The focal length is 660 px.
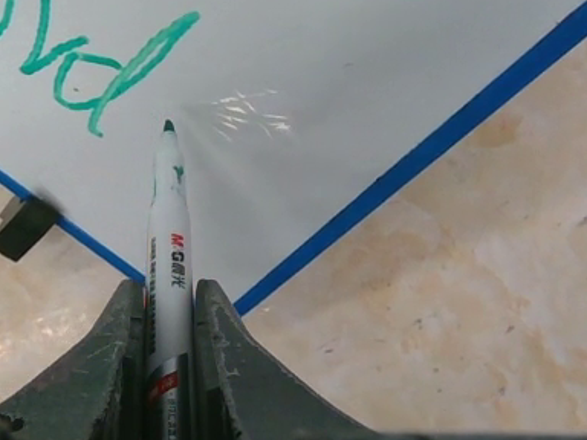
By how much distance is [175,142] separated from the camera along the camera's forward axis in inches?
6.62

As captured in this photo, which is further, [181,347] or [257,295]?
[257,295]

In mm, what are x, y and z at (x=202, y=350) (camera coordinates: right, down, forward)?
(-14, 20, 101)

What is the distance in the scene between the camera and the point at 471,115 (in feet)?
0.52

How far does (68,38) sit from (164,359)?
4.56 inches

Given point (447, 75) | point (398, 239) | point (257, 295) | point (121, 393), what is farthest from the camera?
point (398, 239)

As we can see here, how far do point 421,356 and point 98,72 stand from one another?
196 mm

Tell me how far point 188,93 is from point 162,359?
0.10 meters

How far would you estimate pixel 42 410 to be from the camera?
73 mm

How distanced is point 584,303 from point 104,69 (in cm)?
23.7

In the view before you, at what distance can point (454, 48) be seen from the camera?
0.485 ft

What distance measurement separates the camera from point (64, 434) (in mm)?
65

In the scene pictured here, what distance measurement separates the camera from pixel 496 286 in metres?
0.31

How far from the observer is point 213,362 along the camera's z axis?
0.309 feet

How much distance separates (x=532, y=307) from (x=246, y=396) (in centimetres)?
25.4

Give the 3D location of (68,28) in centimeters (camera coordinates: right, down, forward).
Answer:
(-6.3, -5.4, 17.6)

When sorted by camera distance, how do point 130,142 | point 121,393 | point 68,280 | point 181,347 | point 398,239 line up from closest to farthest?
1. point 121,393
2. point 181,347
3. point 130,142
4. point 68,280
5. point 398,239

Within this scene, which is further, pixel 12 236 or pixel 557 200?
pixel 557 200

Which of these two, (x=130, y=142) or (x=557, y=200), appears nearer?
(x=130, y=142)

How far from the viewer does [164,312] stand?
11.9cm

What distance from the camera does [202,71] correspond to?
172mm

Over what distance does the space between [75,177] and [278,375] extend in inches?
5.77

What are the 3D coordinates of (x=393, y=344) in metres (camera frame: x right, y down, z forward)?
(0.042, 0.055, 0.304)
